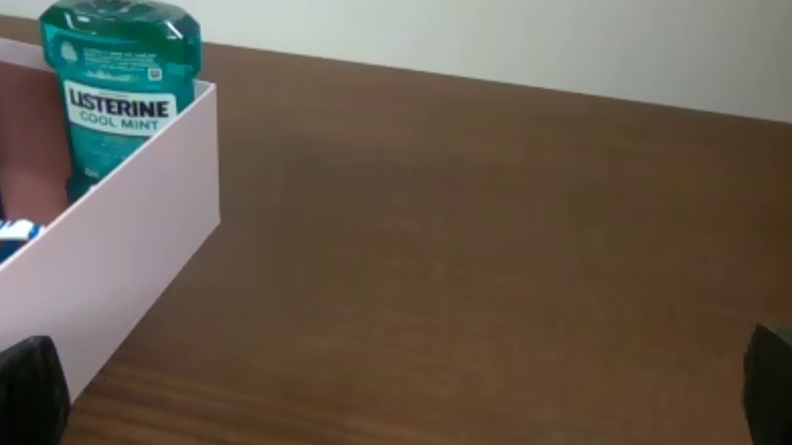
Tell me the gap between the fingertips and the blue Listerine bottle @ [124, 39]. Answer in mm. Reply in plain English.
Straight-line range from the fingertips to the blue Listerine bottle @ [124, 39]: 259 mm.

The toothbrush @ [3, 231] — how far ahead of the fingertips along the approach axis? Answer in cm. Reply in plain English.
Counting only the direction the gripper points, the toothbrush @ [3, 231] is ahead of the jaw tips by 21.8 cm.

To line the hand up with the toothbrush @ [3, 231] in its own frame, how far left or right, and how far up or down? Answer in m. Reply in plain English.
Aligning the claw with the toothbrush @ [3, 231] in the gripper's own frame takes 0.201 m to the left and 0.120 m down.

